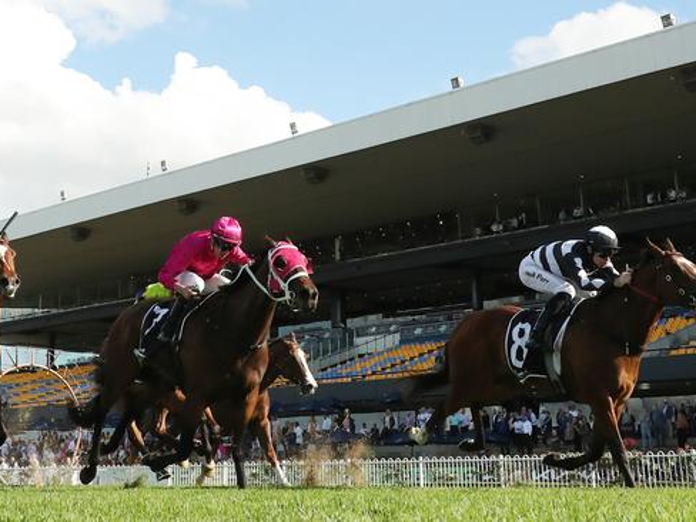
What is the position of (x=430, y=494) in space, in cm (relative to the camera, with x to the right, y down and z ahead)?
(61, 173, 709)

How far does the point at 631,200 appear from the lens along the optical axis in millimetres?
27596

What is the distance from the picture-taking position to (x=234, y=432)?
9.13 m

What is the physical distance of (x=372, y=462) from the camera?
17.5m

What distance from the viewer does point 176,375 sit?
959 centimetres

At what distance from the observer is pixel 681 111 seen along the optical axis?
2557cm

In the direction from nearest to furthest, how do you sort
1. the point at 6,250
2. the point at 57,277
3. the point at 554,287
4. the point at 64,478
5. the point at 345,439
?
the point at 6,250
the point at 554,287
the point at 64,478
the point at 345,439
the point at 57,277

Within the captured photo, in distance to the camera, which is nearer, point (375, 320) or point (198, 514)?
point (198, 514)

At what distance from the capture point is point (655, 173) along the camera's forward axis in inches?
1111

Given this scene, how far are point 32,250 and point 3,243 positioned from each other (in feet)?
110

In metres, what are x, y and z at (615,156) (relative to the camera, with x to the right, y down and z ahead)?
(7.94, -3.11, 28.54)

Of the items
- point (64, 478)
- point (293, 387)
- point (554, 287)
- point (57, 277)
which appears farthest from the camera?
point (57, 277)

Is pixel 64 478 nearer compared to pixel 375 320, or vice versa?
pixel 64 478

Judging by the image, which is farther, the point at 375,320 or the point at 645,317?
the point at 375,320

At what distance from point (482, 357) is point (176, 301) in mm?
3387

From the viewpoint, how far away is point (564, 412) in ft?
72.0

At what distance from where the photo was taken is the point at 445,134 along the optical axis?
27389mm

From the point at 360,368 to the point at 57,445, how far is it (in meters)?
10.8

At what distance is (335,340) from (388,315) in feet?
31.0

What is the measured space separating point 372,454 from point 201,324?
50.0 ft

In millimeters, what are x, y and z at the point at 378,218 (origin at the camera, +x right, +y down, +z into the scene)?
(1112, -1530, 34649)

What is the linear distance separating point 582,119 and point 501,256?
611 centimetres

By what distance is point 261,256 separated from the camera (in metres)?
9.10
